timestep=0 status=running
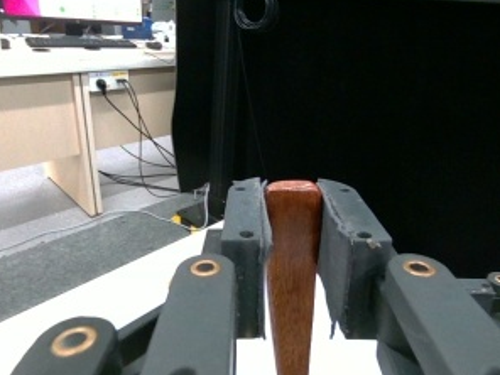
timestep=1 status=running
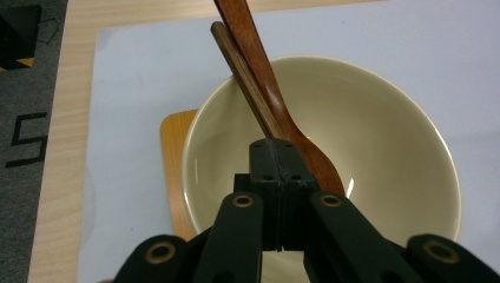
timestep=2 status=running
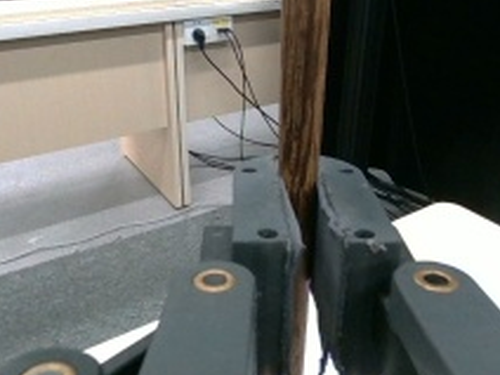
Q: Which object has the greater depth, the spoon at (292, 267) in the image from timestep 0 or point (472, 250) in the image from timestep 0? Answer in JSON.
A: {"answer": "point (472, 250) in the image from timestep 0"}
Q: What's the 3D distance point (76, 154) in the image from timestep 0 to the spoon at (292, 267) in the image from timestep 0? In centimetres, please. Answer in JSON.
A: {"answer_cm": 176.0}
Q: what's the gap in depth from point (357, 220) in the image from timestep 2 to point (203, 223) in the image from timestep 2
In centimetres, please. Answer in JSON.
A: {"answer_cm": 173.7}
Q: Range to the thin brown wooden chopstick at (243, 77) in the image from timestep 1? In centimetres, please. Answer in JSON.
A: {"answer_cm": 12.6}
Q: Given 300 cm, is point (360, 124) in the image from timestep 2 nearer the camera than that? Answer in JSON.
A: {"answer": true}
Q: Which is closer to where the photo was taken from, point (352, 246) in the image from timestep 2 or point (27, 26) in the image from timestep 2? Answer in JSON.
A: {"answer": "point (352, 246) in the image from timestep 2"}
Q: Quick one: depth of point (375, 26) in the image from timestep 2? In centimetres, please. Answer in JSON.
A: {"answer_cm": 142.5}
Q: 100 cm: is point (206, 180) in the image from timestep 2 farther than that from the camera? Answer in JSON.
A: {"answer": true}
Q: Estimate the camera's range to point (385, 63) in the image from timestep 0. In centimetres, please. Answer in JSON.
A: {"answer_cm": 109.9}
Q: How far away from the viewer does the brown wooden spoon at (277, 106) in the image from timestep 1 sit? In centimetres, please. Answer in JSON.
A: {"answer_cm": 12.2}
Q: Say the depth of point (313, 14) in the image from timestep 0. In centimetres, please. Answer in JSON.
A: {"answer_cm": 121.4}
